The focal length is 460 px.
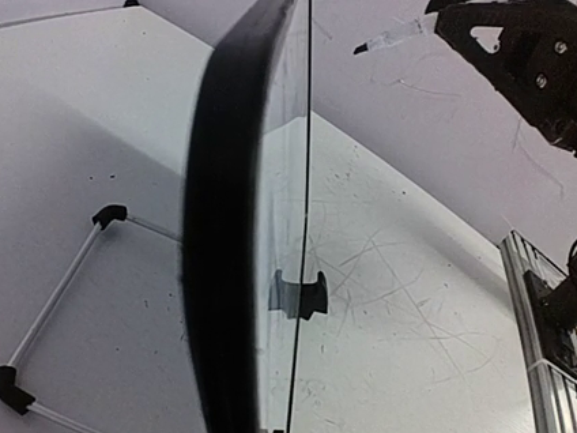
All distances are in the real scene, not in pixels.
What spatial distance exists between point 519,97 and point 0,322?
0.30m

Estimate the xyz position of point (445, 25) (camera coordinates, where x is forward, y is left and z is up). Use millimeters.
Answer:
(202, -76, 91)

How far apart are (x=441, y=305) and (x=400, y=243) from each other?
0.297 ft

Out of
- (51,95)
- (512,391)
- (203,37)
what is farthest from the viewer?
(203,37)

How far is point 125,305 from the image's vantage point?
26.3cm

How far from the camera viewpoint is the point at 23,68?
15.40 inches

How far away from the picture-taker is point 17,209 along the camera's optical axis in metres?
0.27

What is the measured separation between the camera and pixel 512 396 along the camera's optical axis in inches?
16.17

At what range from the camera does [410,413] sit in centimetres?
32.1

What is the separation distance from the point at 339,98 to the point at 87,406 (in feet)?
1.97

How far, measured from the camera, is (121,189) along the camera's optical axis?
13.30 inches

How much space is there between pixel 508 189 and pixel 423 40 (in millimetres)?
269

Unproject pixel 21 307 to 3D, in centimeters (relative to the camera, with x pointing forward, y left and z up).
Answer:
(22.0, 14.5, -4.9)

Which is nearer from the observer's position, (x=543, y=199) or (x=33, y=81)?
(x=33, y=81)

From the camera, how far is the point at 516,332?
522 mm

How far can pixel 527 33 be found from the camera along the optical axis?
0.20 m

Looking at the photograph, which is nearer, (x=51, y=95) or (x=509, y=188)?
(x=51, y=95)
